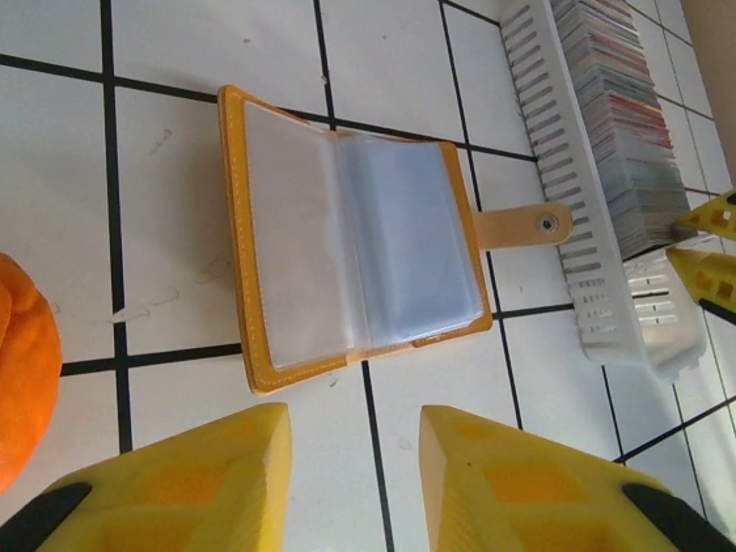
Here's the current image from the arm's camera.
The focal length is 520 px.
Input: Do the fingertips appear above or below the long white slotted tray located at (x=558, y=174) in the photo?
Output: below
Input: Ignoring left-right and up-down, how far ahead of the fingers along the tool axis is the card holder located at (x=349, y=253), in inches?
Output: 5.1 in
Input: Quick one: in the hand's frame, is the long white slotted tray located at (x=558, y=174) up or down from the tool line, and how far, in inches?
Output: down 1.4 in
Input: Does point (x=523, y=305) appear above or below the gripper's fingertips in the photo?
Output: above
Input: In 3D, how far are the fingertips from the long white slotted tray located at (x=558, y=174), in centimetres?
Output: 28.4 cm
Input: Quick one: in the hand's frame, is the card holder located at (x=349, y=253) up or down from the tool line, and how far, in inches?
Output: down 1.3 in
